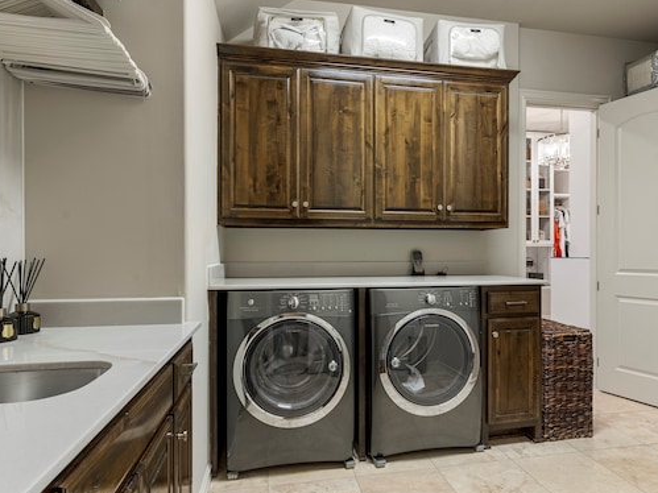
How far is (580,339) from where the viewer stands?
2.74 metres

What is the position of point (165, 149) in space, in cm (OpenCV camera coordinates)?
(-60, -35, 181)

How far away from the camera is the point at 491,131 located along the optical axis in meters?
2.96

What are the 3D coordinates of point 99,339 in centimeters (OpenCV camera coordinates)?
(-70, 28, 151)

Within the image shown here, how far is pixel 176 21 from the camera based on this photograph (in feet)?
5.98

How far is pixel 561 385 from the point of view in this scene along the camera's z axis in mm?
2730

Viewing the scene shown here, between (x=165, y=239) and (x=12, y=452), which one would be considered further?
(x=165, y=239)

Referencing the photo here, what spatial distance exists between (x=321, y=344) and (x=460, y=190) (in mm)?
1293

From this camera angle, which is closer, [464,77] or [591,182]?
[464,77]

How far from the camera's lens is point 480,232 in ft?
11.1

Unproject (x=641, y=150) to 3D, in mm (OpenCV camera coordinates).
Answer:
(2192, -670, 3289)

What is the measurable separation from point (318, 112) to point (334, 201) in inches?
19.9

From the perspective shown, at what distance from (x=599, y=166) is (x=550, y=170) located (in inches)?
95.6

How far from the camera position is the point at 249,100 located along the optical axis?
2701 millimetres

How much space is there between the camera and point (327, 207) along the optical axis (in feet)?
9.14

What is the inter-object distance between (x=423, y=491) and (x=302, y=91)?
2164mm

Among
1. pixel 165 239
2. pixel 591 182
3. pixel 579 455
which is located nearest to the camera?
pixel 165 239

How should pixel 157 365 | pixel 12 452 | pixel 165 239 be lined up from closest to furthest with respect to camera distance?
pixel 12 452, pixel 157 365, pixel 165 239

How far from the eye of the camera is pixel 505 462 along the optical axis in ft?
8.15

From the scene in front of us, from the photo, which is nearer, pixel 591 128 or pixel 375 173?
pixel 375 173

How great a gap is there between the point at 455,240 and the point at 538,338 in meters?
0.91

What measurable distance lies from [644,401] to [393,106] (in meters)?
2.69

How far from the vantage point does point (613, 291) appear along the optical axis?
344 centimetres
